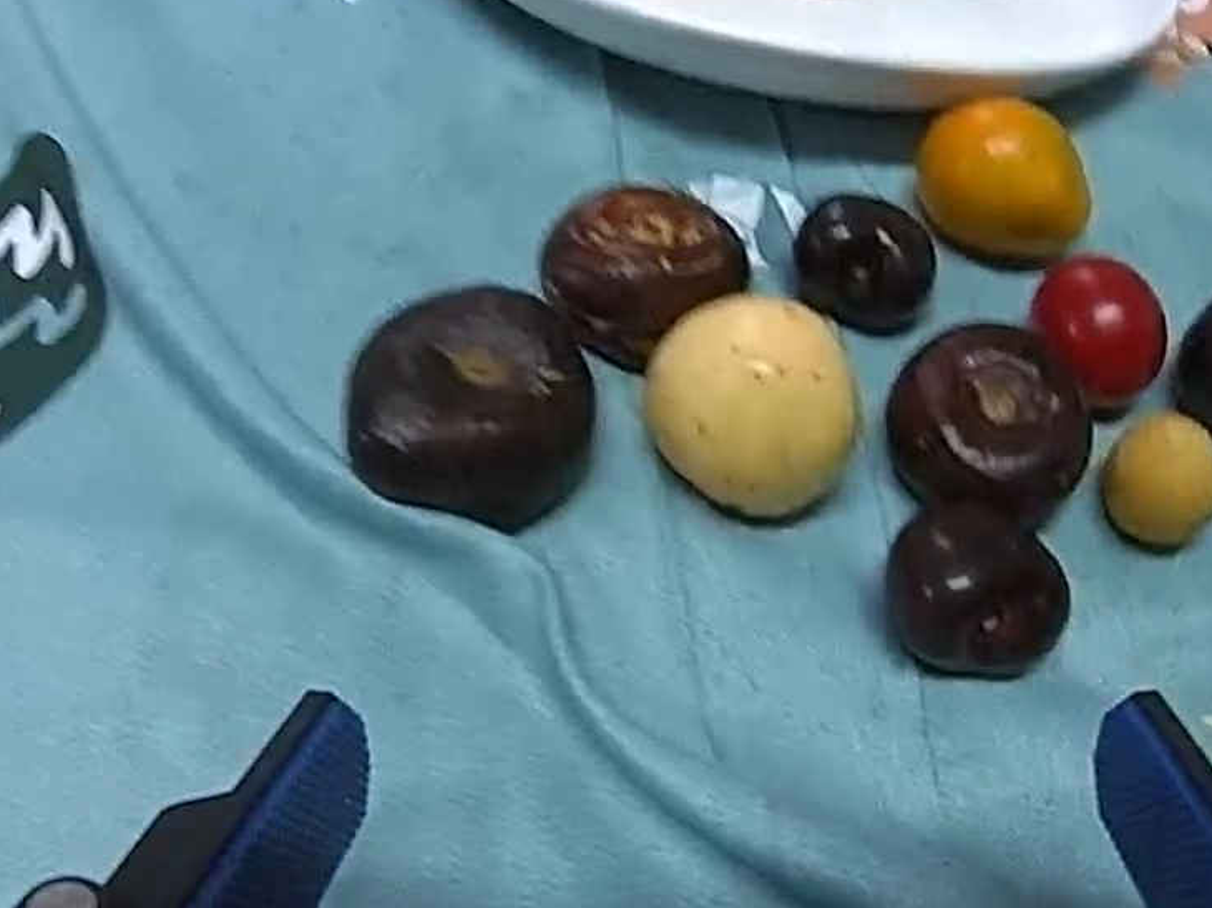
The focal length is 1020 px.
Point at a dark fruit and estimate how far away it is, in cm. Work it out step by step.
Pixel: (472, 407)
Endpoints: (350, 367), (592, 432)
Apparent size = √((592 − 350)² + (432 − 367)²) = 251 px
True size ≈ 4.3 cm
Distance from the camera = focal length × true size / apparent size = 1020 × 4.3 / 251 = 17.5 cm
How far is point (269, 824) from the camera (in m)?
0.084
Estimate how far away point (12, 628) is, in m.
0.146
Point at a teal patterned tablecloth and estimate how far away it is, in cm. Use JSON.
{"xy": [231, 67], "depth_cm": 24.7}
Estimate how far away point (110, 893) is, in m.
0.070
